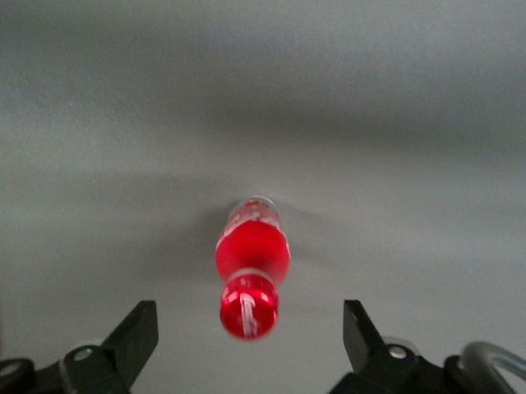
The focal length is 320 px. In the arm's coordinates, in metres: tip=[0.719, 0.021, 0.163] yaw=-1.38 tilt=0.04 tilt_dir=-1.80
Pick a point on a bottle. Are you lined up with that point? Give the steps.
Bottle: at (251, 250)
Where the gripper would land: (246, 306)
Gap right in the picture ~ 0.003 m
Gap up in the picture ~ 0.020 m
Picture right, in the arm's axes = (cos(yaw), sin(yaw)) = (cos(-1.38), sin(-1.38)) = (0.190, -0.982)
Picture up, in the arm's axes = (-sin(yaw), cos(yaw)) = (0.982, 0.190)
Move = gap right * picture right + gap up * picture up = 0.003 * (0.190, -0.982) + 0.020 * (0.982, 0.190) = (0.020, 0.001) m
Target = tip + move = (0.719, 0.021) + (0.020, 0.001) = (0.739, 0.022) m
Distance to move = sqrt(0.020**2 + 0.001**2) = 0.02002 m
Lined up (within 0.02 m)? 0.02002 >= 0.02, so no
